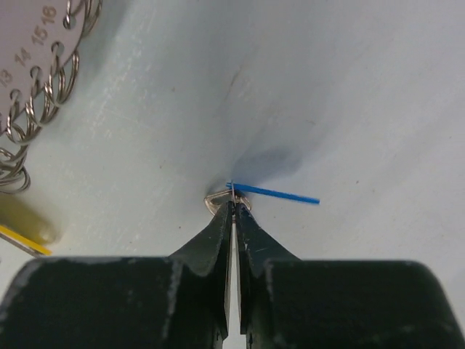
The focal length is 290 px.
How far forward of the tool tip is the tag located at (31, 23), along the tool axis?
Looks like 8mm.

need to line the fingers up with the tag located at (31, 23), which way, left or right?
Should be left.

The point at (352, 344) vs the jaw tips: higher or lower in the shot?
The point at (352, 344) is lower in the shot.

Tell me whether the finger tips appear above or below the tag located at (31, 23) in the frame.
In the frame, the finger tips are below the tag located at (31, 23).

